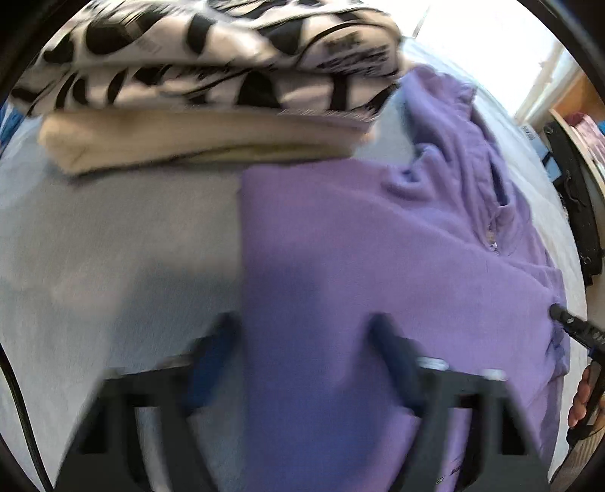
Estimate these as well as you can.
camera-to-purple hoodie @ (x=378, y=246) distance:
0.139 m
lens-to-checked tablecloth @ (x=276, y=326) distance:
no checked tablecloth in this image
